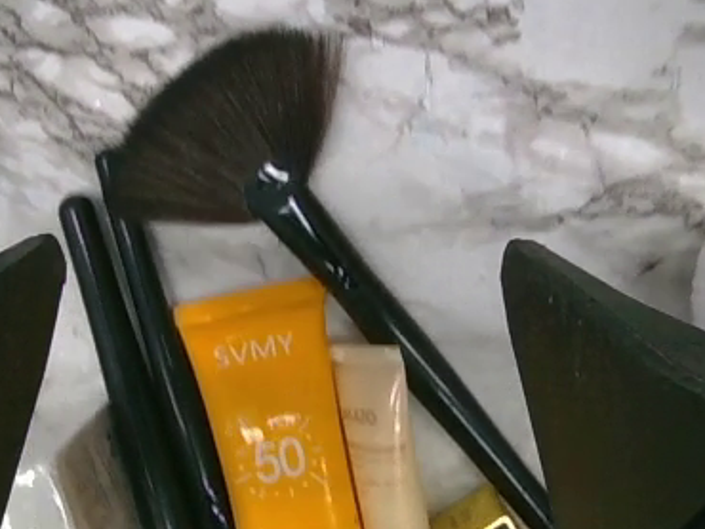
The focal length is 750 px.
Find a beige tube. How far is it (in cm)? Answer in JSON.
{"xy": [370, 372], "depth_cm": 21.4}
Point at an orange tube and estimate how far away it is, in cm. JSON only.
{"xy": [256, 341], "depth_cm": 21.7}
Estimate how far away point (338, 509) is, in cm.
20.7
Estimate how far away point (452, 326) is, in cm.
22.5
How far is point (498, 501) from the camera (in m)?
0.213
